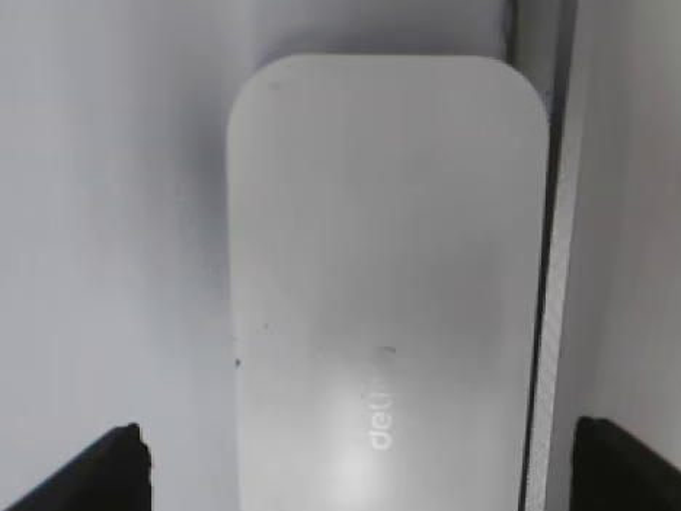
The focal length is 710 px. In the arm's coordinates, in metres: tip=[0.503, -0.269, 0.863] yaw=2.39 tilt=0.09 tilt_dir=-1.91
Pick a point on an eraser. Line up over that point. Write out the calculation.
Eraser: pixel (381, 347)
Where the gripper would land: (360, 373)
Offset right in the image: about 0.004 m
Offset up in the image: about 0.007 m
Image right, in the arm's axes = (cos(yaw), sin(yaw)) = (cos(2.39), sin(2.39)) = (-0.731, 0.683)
Image up, in the arm's axes = (-sin(yaw), cos(yaw)) = (-0.683, -0.731)
Move = offset right * image right + offset up * image up = 0.004 * (-0.731, 0.683) + 0.007 * (-0.683, -0.731) = (-0.008, -0.002) m
New position = tip + move = (0.503, -0.269) + (-0.008, -0.002) = (0.495, -0.271) m
Length of the move = sqrt((-0.008)^2 + (-0.002)^2) = 0.008 m
Lined up to begin with (within 0.02 m)? 0.008 < 0.02, so yes
